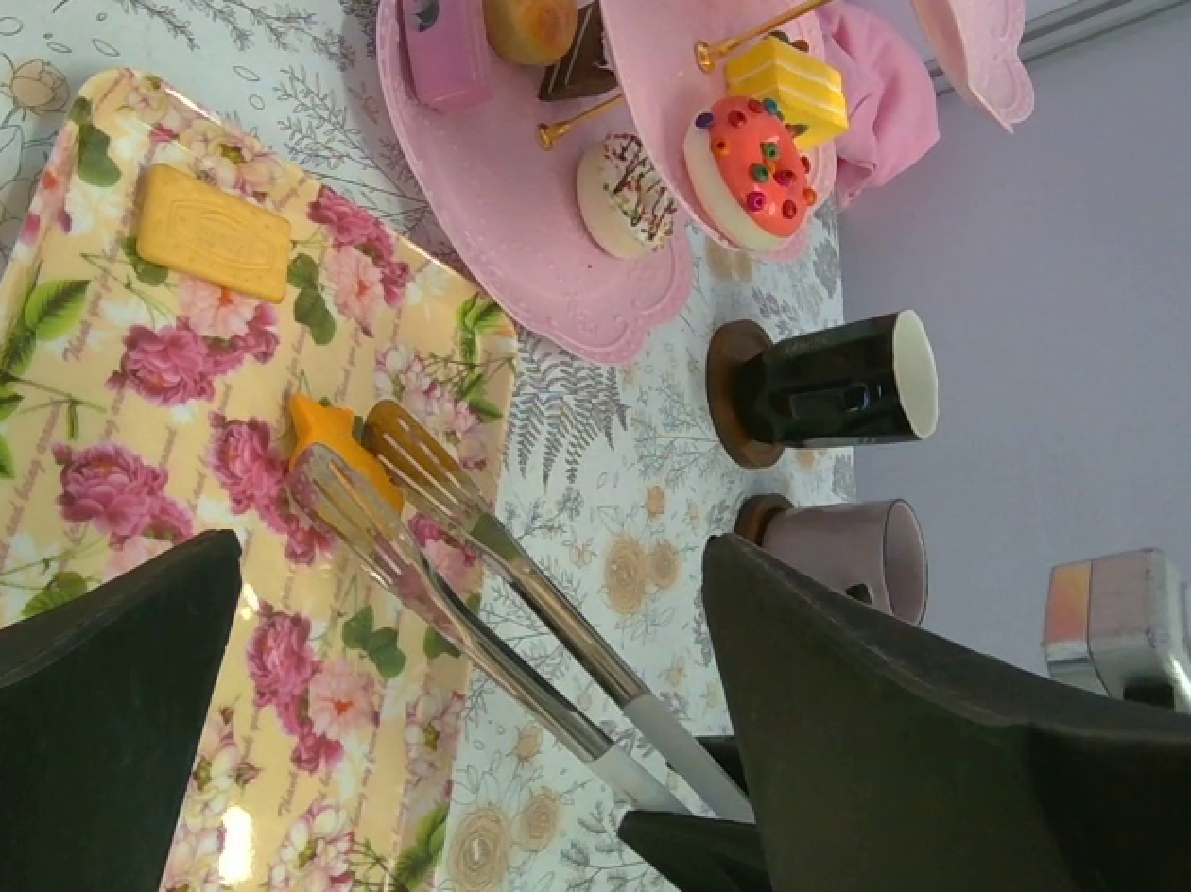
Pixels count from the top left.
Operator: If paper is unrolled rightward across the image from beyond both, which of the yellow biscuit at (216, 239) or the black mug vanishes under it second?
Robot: The black mug
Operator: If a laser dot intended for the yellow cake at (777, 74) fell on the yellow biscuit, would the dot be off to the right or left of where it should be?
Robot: Left
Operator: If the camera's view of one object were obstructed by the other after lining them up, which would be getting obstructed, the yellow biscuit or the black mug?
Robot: The black mug
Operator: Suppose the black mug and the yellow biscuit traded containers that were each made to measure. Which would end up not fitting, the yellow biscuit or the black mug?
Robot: The black mug
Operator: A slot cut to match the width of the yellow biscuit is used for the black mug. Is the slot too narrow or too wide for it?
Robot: Too narrow
